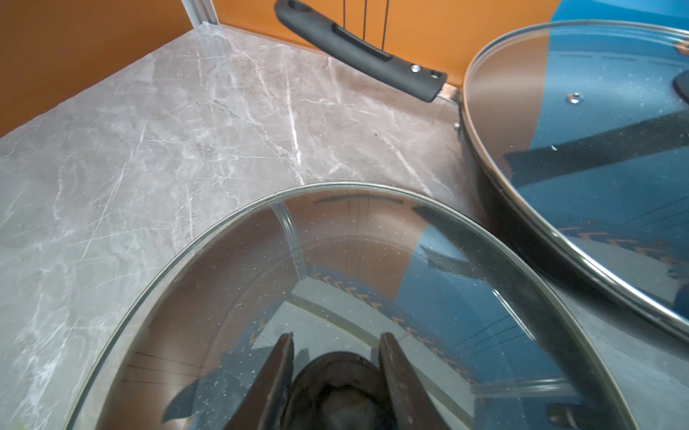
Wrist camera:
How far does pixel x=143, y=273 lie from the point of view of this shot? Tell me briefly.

The camera is 22.1 centimeters from pixel x=143, y=273.

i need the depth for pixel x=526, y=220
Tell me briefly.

I'd estimate 13.8 centimeters.

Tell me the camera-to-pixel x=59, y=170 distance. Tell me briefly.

Around 29.3 centimeters.

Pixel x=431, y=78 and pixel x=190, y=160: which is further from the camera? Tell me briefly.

Pixel x=190, y=160, it's more distant.

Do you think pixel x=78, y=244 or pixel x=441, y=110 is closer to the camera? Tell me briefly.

Looks like pixel x=78, y=244.

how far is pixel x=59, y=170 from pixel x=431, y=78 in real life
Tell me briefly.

About 43.3 centimeters apart.

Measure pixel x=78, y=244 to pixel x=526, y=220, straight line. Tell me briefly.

I'd say 37.9 centimeters.

